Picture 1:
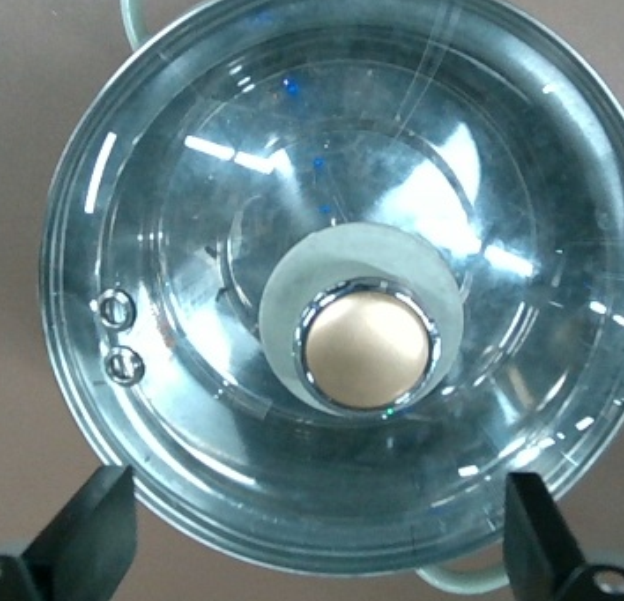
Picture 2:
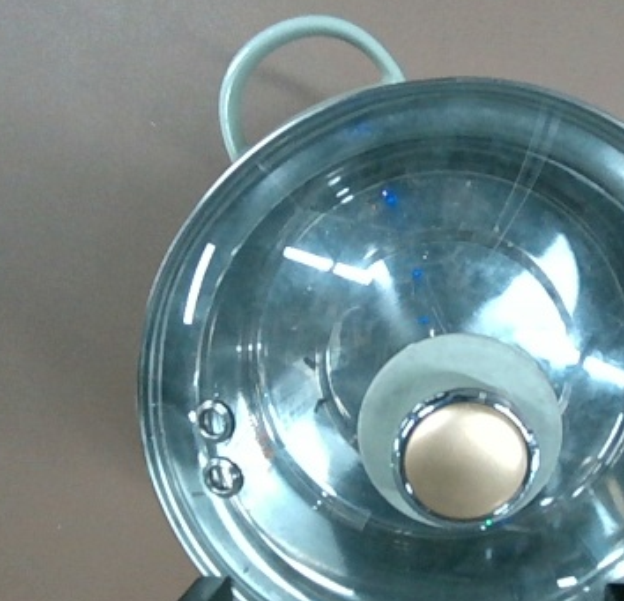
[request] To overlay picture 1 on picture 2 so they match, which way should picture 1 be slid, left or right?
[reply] Right.
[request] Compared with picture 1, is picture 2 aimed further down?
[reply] No.
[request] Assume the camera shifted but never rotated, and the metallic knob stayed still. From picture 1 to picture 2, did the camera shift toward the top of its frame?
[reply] Yes.
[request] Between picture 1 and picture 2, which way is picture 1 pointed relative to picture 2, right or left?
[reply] Right.
